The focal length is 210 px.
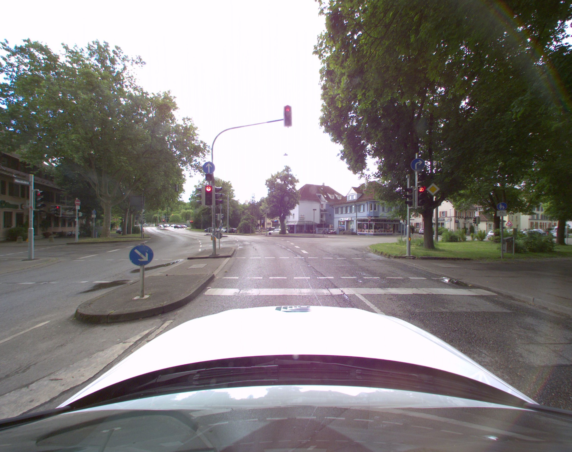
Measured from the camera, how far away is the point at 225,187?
7044 centimetres

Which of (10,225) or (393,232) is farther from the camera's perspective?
(393,232)

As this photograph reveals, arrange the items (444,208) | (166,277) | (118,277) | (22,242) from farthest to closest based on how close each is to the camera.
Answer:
1. (444,208)
2. (22,242)
3. (118,277)
4. (166,277)

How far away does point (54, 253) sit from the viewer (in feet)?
44.3

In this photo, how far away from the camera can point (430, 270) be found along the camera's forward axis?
24.7 ft

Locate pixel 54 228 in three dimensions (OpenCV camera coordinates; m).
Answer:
(-31.46, 0.47, 28.60)

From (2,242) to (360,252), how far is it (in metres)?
32.3

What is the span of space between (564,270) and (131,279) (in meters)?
15.3

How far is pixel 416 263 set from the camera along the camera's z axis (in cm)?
869

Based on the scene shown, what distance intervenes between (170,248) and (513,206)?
107 ft

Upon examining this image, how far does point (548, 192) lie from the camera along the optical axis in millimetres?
14870

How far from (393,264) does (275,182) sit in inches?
1167

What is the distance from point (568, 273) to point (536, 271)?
2.66 ft

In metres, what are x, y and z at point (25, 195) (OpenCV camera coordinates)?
(-28.98, -3.17, 23.45)

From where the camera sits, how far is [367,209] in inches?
1749

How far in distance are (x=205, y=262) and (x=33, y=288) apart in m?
4.64

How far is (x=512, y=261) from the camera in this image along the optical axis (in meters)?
10.5

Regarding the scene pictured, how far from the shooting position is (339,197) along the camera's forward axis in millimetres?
64435

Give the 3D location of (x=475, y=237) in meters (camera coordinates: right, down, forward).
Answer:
(23.55, 1.60, 27.26)

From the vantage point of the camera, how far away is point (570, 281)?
608cm

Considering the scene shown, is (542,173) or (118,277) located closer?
(118,277)

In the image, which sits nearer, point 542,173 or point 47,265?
point 47,265

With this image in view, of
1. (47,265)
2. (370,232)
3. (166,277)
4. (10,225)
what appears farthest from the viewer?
(370,232)
